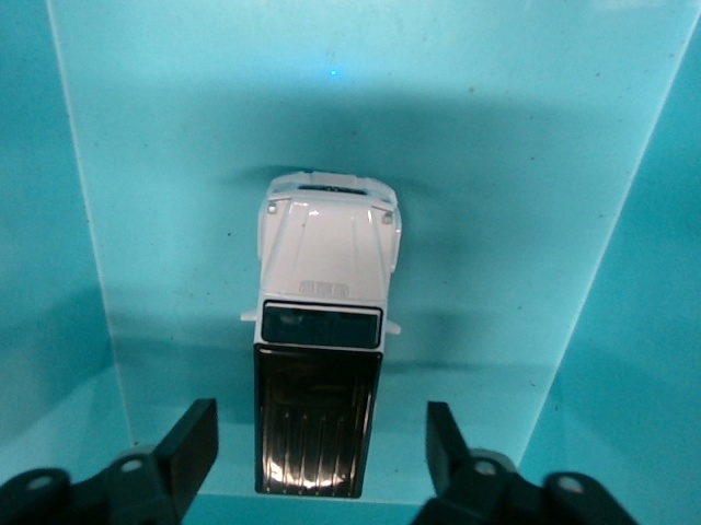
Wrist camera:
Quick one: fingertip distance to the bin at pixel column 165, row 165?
12 centimetres
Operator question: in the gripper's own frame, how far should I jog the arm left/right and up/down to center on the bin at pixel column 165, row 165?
6 centimetres left and 10 centimetres up
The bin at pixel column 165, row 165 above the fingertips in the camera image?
yes
